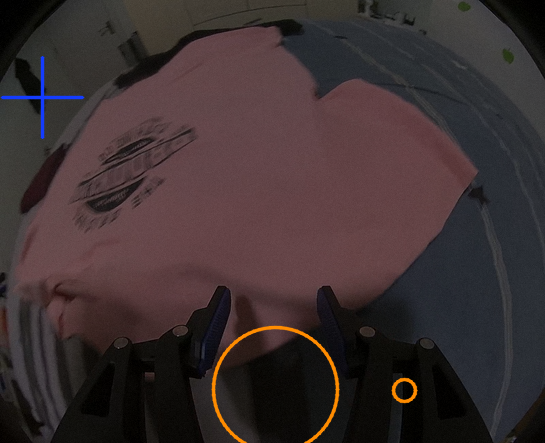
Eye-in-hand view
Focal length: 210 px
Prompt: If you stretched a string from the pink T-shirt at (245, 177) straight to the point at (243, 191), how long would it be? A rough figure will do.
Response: Around 15 mm.

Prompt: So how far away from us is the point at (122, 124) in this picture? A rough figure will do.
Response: Around 314 mm.

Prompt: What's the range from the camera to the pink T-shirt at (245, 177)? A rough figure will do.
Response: Around 189 mm.

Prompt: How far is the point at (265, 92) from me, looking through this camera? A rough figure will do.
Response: Around 249 mm.

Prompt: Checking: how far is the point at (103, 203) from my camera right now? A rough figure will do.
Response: Around 221 mm.

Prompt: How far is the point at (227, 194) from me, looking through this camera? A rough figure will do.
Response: Around 185 mm.

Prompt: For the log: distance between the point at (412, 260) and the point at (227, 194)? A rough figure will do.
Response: Around 169 mm.

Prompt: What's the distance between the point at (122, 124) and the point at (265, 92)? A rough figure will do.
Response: Around 309 mm.

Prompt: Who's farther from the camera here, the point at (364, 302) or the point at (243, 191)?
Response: The point at (243, 191).

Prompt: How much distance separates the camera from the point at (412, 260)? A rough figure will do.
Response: Around 140 mm.

